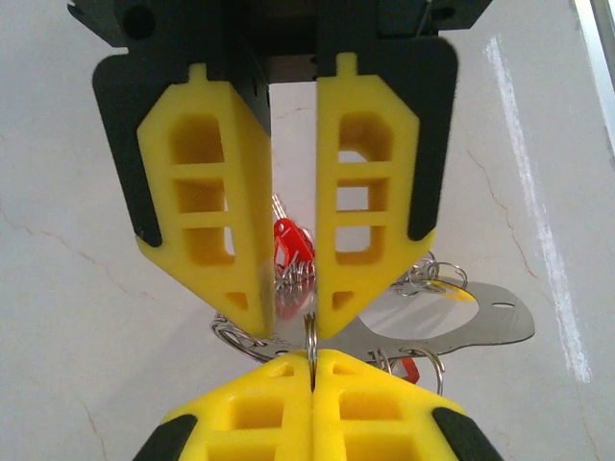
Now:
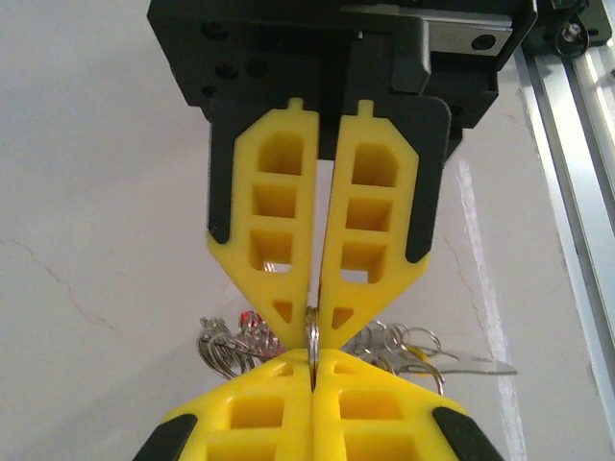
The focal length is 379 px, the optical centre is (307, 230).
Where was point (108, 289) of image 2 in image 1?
[141, 264]
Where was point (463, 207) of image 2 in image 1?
[491, 119]
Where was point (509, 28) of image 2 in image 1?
moved
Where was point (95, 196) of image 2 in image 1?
[105, 175]
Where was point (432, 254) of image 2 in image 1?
[460, 178]
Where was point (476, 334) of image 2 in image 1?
[513, 256]
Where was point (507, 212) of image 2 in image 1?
[543, 115]
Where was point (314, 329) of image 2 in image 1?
moved
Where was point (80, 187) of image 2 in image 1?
[88, 168]
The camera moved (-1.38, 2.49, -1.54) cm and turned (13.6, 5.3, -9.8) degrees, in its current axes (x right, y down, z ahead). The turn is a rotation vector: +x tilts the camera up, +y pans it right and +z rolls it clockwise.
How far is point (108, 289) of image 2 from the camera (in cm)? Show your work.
Same point in image 1: (141, 264)
Lens distortion: small
Without the rotation = (141, 264) rotated by (-13.6, -5.3, 9.8) degrees = (77, 327)
Shift in y = 327 - 289 = 38 px
Pixels from centre = 327 - 230 = 97 px
Depth = (focal length * move down - pixels from centre * move ahead) / shift = (379 * 2.49 - 97 * (-1.54)) / 38 = (943.71 - (-149.38)) / 38 = 1093.09 / 38 = 28.8 cm
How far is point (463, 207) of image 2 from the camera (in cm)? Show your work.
Same point in image 1: (491, 119)
Lens distortion: small
Without the rotation = (491, 119) rotated by (-13.6, -5.3, 9.8) degrees = (452, 241)
Shift in y = 241 - 207 = 34 px
Pixels from centre = 241 - 230 = 11 px
Depth = (focal length * move down - pixels from centre * move ahead) / shift = (379 * 2.49 - 11 * (-1.54)) / 34 = (943.71 - (-16.94)) / 34 = 960.65 / 34 = 28.3 cm
